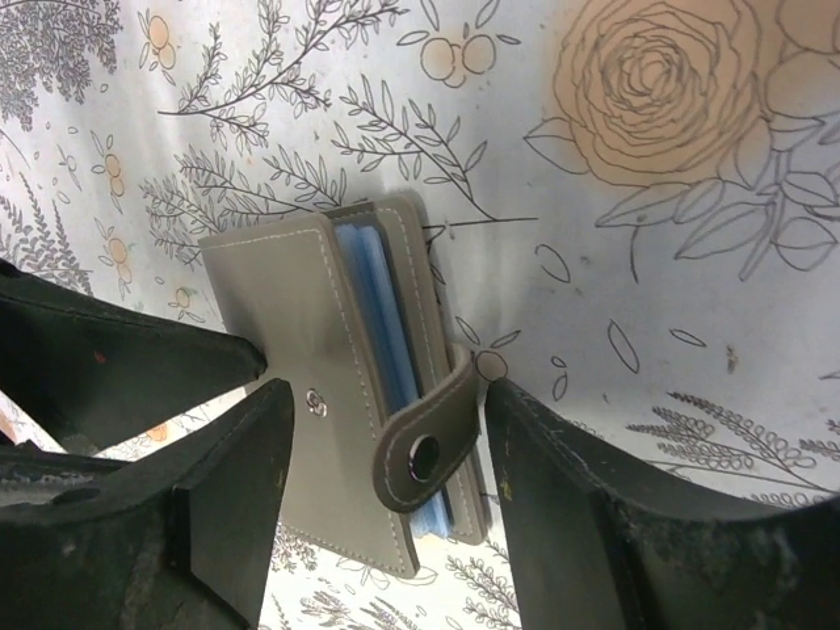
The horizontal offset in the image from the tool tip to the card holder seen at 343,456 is 0.013 meters to the left.
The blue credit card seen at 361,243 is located 0.040 meters from the end effector's fingertips.
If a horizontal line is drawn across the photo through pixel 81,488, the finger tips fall above it.
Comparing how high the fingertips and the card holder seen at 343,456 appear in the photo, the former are higher.
